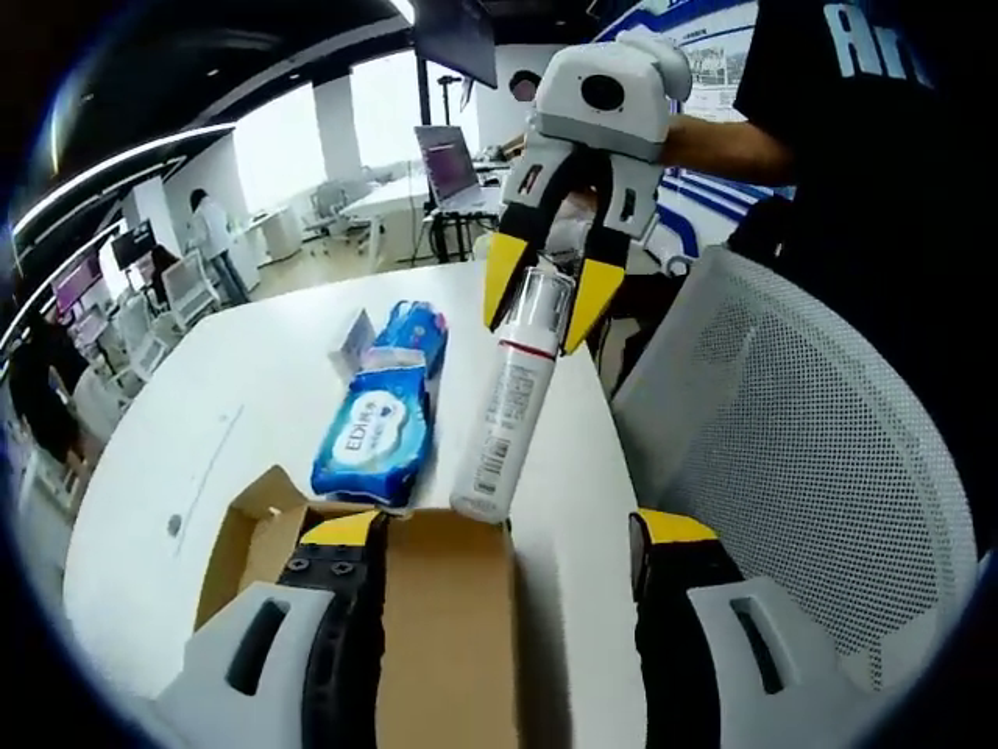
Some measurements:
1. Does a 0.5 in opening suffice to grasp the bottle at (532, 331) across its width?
No
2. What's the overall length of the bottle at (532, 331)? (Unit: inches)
Looks like 4.7 in.
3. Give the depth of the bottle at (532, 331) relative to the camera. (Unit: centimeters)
14.5 cm or so.
